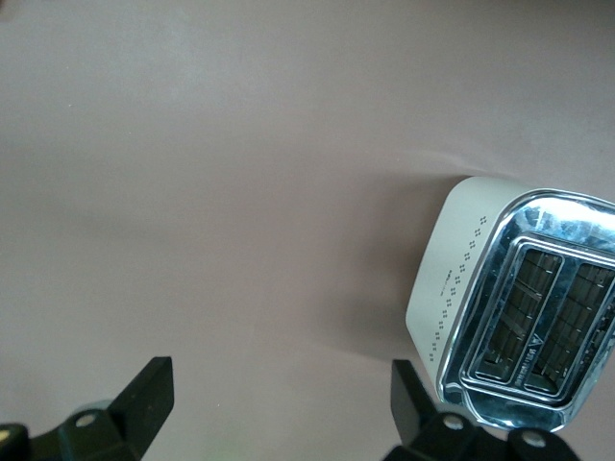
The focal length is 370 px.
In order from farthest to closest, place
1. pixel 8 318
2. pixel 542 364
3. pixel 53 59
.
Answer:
1. pixel 8 318
2. pixel 53 59
3. pixel 542 364

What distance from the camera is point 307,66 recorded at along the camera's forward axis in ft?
1.563

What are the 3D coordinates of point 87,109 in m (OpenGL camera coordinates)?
(-0.300, 0.166, -0.497)

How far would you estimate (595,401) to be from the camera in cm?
56.5

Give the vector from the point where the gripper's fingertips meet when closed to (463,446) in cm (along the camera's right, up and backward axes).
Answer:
(5.0, 0.5, 6.9)

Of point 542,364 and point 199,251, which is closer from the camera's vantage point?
point 542,364

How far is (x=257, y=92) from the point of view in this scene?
1.592ft

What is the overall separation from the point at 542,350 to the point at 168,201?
497 millimetres

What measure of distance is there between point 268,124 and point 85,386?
1.664 ft

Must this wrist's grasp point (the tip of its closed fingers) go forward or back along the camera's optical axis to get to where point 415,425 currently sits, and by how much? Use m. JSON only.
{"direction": "back", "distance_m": 0.049}

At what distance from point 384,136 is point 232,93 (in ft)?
0.685

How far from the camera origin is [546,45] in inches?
18.13

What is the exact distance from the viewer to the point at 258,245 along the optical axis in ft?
1.737

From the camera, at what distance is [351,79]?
477 mm

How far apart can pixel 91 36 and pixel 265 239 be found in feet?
1.144

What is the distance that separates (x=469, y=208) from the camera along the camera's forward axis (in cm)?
40.7

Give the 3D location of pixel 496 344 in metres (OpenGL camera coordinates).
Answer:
(0.190, -0.114, -0.376)

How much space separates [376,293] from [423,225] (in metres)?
0.118

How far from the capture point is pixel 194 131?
49.9 centimetres

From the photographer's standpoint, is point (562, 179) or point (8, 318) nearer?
point (562, 179)

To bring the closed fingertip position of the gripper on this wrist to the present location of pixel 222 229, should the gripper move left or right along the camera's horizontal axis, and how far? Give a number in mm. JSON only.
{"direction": "left", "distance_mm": 113}

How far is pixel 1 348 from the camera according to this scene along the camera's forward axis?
0.583 metres

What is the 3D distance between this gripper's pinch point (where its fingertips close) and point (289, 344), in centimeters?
41.4

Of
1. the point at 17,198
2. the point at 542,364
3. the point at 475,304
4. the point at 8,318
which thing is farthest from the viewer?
the point at 8,318

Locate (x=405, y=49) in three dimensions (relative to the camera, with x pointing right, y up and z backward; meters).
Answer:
(0.121, 0.231, -0.468)

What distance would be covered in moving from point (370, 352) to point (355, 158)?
0.289 metres

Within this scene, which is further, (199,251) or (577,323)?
(199,251)
